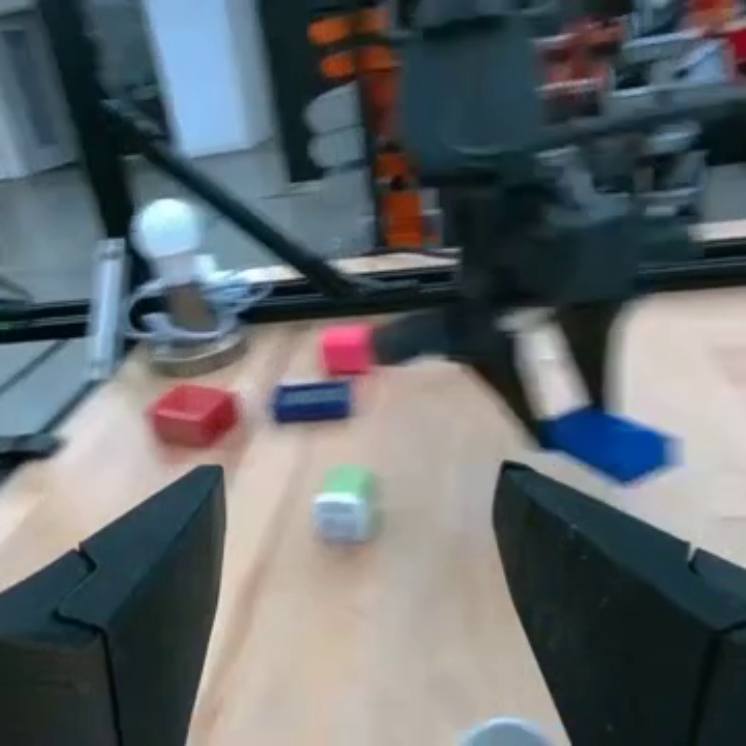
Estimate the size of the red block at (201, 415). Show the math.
Real size ≈ 6.6 cm
Edge pixels: (150, 415), (237, 415)
Apparent size = 237 - 150 = 87 px
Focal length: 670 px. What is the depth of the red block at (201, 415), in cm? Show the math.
Depth = focal length · real size / apparent size = 670 · 6.6 / 87 = 50.8 cm
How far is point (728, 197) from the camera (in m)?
3.151
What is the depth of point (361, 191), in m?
2.764
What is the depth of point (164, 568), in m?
0.072
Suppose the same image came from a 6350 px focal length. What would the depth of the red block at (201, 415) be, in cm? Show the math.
Depth = focal length · real size / apparent size = 6350 · 6.6 / 87 = 481.7 cm
